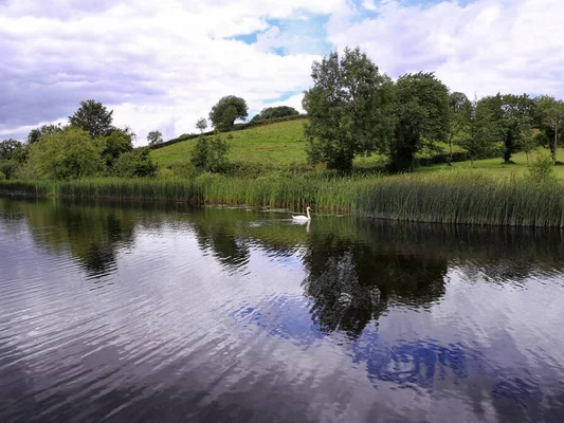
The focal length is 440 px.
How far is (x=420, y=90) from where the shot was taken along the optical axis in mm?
42703

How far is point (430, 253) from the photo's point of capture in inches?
551

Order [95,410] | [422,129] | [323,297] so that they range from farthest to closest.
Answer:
[422,129] > [323,297] > [95,410]

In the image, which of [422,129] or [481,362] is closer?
[481,362]

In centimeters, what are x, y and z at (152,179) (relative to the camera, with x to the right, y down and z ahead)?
(-1219, -306, 4220)

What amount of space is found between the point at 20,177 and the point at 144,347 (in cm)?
7033

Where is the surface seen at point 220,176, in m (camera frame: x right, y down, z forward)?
(-5.26, -3.05, 38.16)

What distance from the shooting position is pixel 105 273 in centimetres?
1150

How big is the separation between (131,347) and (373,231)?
13.2m

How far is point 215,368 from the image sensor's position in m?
6.12

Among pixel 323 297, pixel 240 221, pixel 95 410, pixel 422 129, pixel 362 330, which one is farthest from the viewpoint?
pixel 422 129

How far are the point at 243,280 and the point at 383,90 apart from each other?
30.0m

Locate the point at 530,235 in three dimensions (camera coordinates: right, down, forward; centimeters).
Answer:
(978, 94, 1705)

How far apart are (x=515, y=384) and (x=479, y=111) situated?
43.4 metres

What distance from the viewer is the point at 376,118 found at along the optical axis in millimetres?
35549

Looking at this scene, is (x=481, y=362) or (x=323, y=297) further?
(x=323, y=297)

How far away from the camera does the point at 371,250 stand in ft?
46.8

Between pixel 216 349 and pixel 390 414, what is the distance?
2835 mm

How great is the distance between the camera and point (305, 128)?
37610 mm

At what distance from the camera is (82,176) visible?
5124 centimetres

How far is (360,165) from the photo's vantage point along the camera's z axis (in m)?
43.0

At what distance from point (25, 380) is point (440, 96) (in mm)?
43538

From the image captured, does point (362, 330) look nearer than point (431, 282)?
Yes
